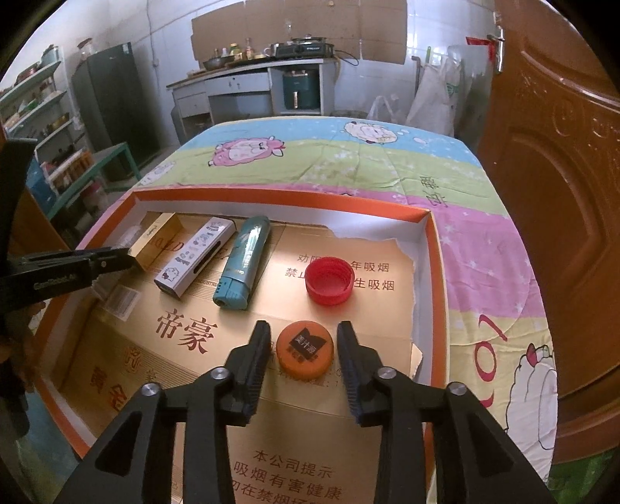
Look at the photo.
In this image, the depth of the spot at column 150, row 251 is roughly 17.8 centimeters.
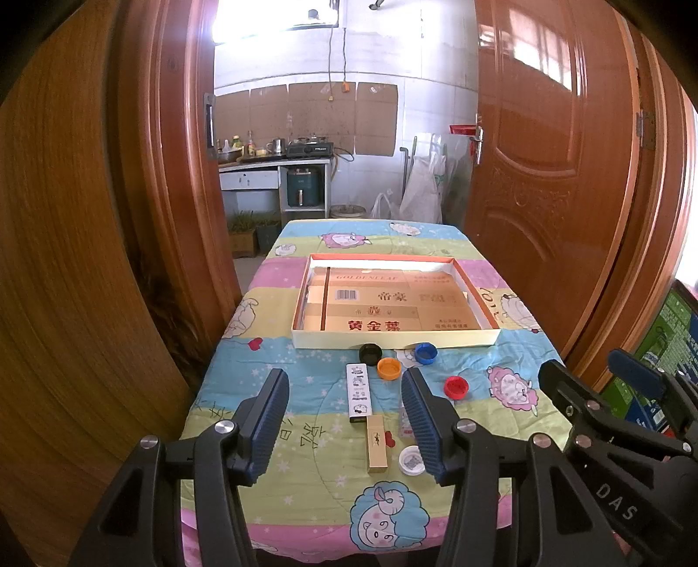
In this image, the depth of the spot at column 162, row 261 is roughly 26.6 centimeters.
